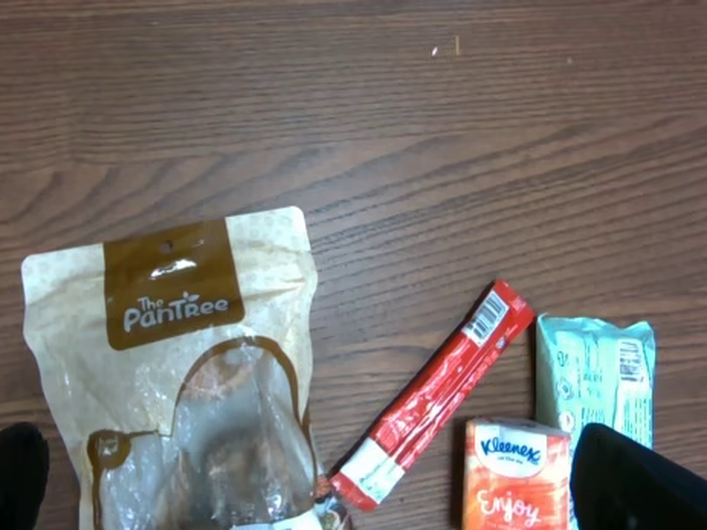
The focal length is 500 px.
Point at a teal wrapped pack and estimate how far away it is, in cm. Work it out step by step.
Pixel: (596, 374)
Edge pixels: (536, 384), (654, 384)
Size in pixels = 654 − 536 = 118 px
Real size ≈ 7.4 cm
Distance = focal length × real size / size in pixels = 500 × 7.4 / 118 = 31.4 cm
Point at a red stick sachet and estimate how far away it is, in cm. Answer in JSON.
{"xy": [439, 399], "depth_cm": 29.0}
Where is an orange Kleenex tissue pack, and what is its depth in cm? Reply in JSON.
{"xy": [518, 481], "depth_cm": 26.6}
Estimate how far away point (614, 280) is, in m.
0.324
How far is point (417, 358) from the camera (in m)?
0.300
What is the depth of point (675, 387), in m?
0.325
